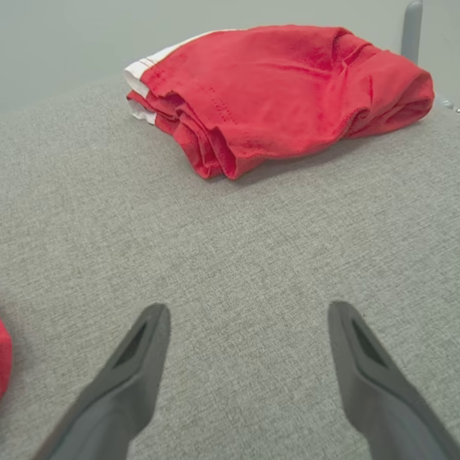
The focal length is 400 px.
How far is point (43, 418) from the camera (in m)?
0.158
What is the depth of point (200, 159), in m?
0.238
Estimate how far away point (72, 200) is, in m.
0.244
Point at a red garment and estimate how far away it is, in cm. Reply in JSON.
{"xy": [261, 92], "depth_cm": 23.6}
